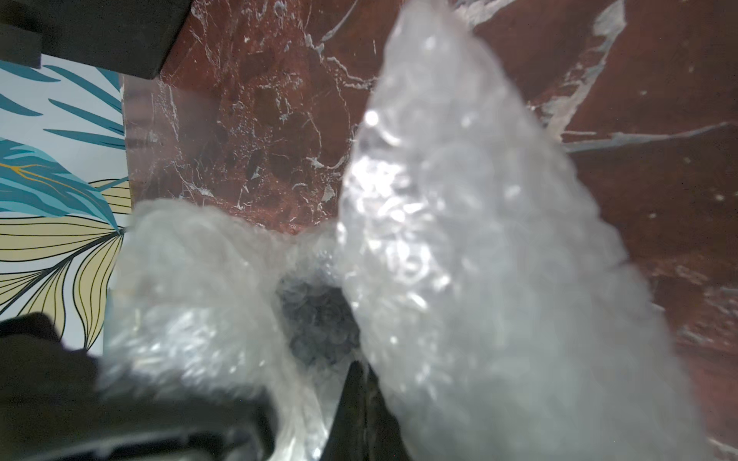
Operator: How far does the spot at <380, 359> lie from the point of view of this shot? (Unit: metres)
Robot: 0.095 m
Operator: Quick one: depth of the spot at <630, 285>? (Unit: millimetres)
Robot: 106 mm
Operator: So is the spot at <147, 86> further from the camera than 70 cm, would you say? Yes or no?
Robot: no
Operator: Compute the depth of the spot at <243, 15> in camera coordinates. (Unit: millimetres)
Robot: 233 mm
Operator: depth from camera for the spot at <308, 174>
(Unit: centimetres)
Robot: 20.5 cm
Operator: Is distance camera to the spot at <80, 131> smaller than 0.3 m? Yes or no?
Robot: no
